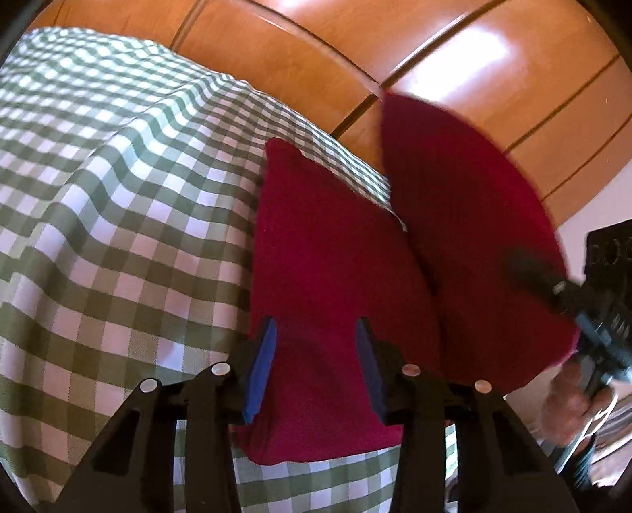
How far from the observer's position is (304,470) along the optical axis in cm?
10.5

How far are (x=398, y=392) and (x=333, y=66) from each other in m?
0.51

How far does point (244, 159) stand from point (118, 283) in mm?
165

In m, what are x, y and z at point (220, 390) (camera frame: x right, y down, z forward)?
(-0.031, 0.044, 0.068)

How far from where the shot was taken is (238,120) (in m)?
0.26

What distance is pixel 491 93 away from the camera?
38.4cm

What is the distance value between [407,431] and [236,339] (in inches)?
4.12

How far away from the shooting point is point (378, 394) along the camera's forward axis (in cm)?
7.5

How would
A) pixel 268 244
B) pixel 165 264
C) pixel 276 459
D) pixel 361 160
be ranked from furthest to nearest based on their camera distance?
pixel 361 160 → pixel 268 244 → pixel 165 264 → pixel 276 459

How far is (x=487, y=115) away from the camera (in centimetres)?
43.5

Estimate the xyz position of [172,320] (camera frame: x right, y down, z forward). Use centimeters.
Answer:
(-7.5, 3.3, 11.2)

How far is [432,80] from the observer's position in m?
0.38

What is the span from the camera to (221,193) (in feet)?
0.60

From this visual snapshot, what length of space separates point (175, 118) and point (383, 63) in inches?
15.95

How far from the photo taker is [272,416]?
0.11 metres

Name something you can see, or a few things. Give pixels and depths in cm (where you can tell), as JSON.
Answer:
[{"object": "crimson knitted garment", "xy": [335, 251]}, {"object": "green-and-white checked tablecloth", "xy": [113, 219], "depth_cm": 11.2}]

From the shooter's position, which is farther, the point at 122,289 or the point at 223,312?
the point at 223,312

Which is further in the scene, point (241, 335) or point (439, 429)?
point (241, 335)
